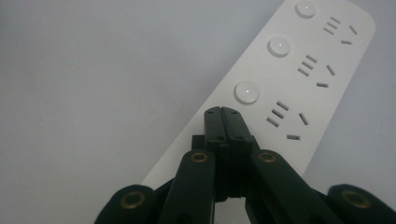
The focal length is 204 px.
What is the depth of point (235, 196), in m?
0.08
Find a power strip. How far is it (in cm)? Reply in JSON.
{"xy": [300, 88], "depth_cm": 13.1}
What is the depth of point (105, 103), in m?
0.15
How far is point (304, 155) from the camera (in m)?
0.12
